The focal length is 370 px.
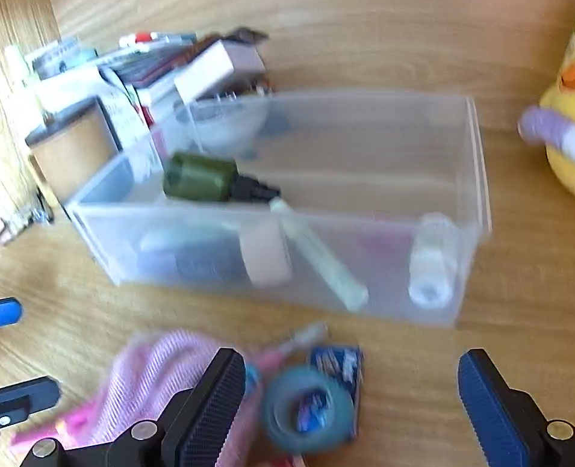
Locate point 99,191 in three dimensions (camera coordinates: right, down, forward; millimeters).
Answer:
(-141, -33, 250)

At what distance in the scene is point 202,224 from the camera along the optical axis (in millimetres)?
192

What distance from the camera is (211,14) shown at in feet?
1.237

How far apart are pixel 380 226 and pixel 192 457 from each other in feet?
0.377

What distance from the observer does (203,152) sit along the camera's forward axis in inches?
14.47

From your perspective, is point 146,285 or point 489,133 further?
point 489,133

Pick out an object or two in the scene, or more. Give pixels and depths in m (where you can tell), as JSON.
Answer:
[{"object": "clear plastic bin", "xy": [468, 152]}, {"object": "blue packet", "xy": [335, 366]}, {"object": "small white bottle", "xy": [431, 260], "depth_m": 0.156}, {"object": "grey-blue tape roll", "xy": [306, 411], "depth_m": 0.157}, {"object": "dark green bottle", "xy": [203, 177], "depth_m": 0.283}]

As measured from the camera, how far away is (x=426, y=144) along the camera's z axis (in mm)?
276

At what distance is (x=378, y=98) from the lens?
0.872 feet

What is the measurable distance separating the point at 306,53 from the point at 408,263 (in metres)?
0.299

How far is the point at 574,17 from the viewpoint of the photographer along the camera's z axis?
0.742ft

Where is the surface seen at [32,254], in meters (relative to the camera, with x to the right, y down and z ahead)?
(-0.297, 0.017, 0.354)

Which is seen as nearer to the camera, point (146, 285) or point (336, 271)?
point (336, 271)

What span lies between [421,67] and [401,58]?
0.022 m

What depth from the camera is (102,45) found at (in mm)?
450

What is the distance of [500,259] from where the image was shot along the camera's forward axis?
211mm

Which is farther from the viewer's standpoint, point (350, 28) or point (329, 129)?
point (350, 28)

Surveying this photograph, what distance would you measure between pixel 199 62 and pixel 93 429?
333 millimetres
